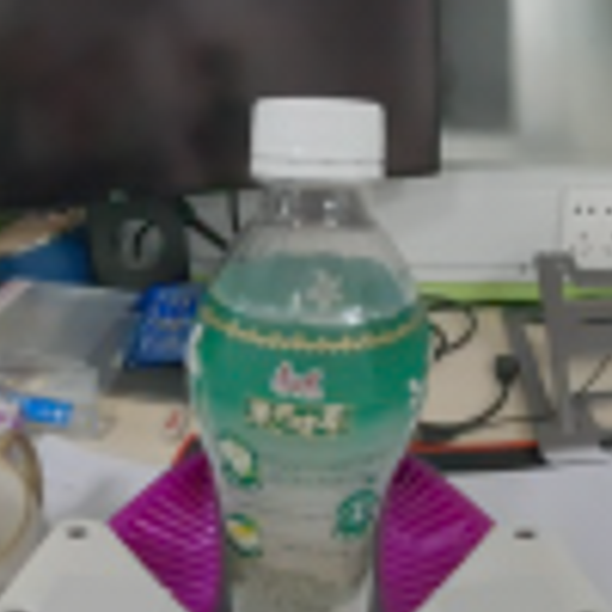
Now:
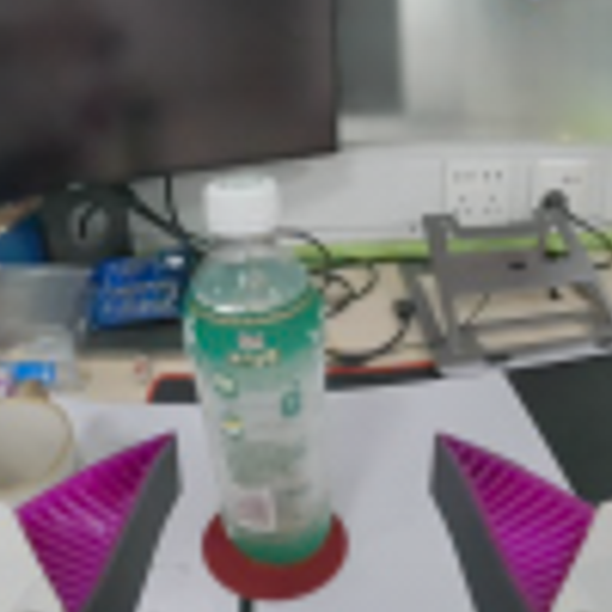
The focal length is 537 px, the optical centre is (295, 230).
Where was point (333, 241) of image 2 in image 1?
[428, 281]
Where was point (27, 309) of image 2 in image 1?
[53, 334]
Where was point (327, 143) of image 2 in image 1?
[428, 163]
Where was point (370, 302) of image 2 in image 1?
[465, 357]
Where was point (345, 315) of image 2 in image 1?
[435, 372]
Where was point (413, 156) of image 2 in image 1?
[526, 182]
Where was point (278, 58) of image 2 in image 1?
[368, 54]
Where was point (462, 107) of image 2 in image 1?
[582, 127]
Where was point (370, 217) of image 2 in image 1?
[472, 254]
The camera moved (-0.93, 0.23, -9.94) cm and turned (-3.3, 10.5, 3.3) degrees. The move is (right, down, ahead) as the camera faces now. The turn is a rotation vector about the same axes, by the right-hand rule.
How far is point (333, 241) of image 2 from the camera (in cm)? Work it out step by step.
In image 1: (428, 281)
Lens distortion: small
Without the rotation = (428, 281) rotated by (3.3, -10.5, -3.3) degrees = (328, 244)
Shift in x = 328 - 333 = -5 px, too small to triangulate
Depth by eye ≈ 65.2 cm
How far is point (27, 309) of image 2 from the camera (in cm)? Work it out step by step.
In image 1: (53, 334)
Lens distortion: too large to triangulate
Depth by eye ≈ 46.1 cm
